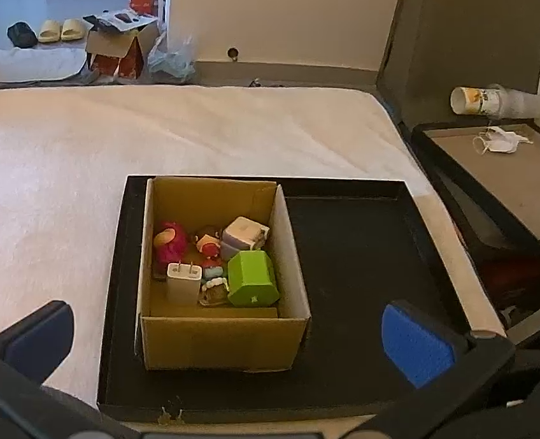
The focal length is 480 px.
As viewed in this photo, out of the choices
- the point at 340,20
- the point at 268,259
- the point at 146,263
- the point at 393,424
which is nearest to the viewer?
the point at 393,424

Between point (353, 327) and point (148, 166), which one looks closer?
point (353, 327)

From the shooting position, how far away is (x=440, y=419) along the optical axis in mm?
67

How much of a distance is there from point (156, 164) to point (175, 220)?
0.17 m

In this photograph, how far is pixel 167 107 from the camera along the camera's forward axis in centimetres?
80.8

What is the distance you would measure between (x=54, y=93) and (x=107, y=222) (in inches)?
14.44

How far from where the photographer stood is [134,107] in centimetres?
79.4

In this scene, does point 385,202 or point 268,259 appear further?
point 385,202

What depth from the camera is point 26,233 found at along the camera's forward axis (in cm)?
55.1

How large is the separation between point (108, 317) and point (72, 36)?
186.1 centimetres

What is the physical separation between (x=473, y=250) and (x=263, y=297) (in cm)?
40.2

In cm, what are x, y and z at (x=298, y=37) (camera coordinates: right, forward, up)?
(12.1, 179.4, 72.4)

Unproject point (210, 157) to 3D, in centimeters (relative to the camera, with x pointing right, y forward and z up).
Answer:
(-9.2, 72.6, 9.7)

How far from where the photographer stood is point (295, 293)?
0.45 m

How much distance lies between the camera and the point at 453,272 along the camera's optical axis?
1.982 ft

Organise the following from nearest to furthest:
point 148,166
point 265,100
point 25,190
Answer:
point 25,190, point 148,166, point 265,100

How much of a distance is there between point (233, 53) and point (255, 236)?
1.43 metres

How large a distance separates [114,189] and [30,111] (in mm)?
276

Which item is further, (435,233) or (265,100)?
(265,100)

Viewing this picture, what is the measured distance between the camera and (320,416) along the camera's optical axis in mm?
438

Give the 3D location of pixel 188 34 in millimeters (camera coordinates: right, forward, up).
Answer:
(-307, 1695, 708)

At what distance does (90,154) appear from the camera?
689 millimetres

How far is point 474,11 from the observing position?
0.91 meters
